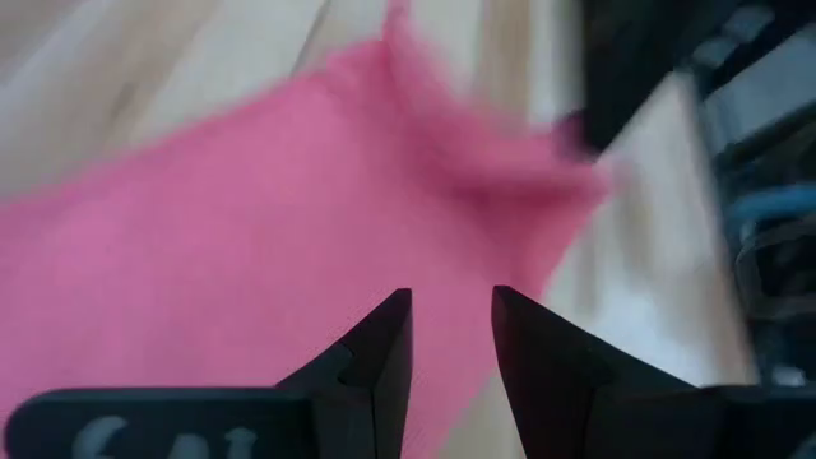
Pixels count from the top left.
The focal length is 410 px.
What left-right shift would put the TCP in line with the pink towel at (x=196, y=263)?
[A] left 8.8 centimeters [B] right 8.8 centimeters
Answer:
[A] left 8.8 centimeters
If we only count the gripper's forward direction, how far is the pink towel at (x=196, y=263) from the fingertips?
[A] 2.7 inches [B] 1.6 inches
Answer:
[B] 1.6 inches
